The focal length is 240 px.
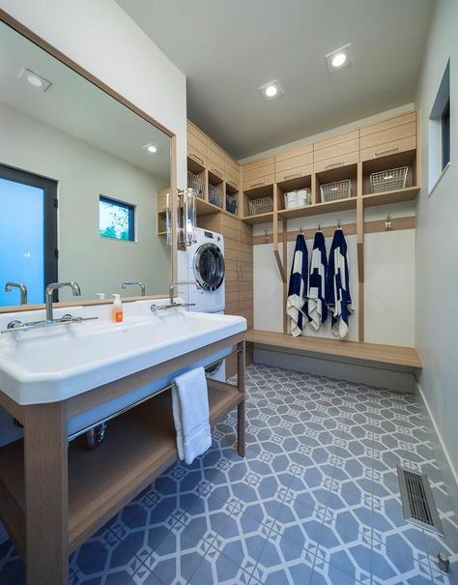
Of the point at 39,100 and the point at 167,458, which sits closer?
the point at 167,458

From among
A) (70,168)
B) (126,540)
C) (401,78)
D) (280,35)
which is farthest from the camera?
(401,78)

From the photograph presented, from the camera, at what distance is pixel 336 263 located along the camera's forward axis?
272 centimetres

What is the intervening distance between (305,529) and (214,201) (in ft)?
8.72

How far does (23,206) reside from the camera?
1.14 meters

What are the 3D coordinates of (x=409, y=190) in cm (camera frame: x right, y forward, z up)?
(165, 219, 93)

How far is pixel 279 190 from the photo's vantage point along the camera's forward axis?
2.97 metres

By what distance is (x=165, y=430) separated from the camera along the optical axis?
1.17 m

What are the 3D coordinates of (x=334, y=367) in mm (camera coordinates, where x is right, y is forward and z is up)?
(1250, 2826, -890)

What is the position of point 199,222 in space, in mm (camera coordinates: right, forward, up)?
(-354, 2873, 835)

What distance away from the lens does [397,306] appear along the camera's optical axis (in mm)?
2551

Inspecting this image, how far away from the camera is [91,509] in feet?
2.50

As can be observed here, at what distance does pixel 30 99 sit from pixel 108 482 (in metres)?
1.73

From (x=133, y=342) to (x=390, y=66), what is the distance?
2957 mm

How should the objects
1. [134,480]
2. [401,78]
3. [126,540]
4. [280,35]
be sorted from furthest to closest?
[401,78] → [280,35] → [126,540] → [134,480]

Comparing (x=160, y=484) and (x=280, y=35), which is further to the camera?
(x=280, y=35)

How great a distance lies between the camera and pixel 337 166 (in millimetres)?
2471

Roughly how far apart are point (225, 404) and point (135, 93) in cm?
214

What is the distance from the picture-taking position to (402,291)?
253 cm

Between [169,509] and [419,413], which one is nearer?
[169,509]

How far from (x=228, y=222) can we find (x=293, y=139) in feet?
4.50

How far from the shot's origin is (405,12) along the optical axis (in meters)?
1.60

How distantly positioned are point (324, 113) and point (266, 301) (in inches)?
87.8
